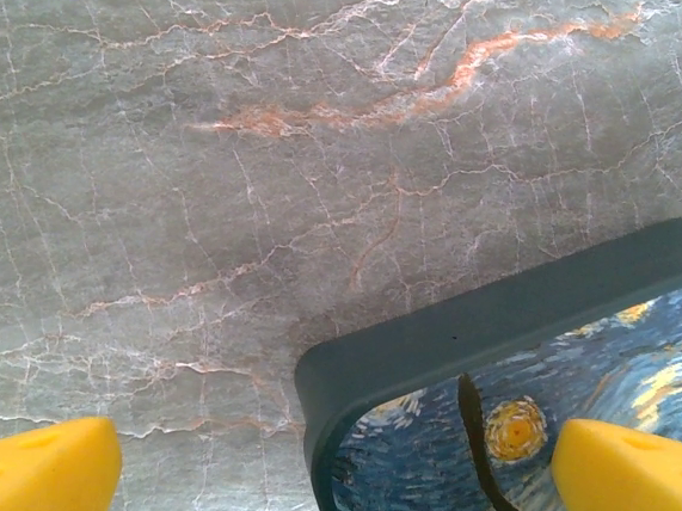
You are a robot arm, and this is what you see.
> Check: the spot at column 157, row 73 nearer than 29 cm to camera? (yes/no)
Yes.
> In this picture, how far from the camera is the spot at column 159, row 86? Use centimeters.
15.3 cm.
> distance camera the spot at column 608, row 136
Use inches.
7.2 in.
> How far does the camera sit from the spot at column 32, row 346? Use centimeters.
14.3 cm.
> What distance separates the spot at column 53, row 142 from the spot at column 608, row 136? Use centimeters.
19.7 cm.
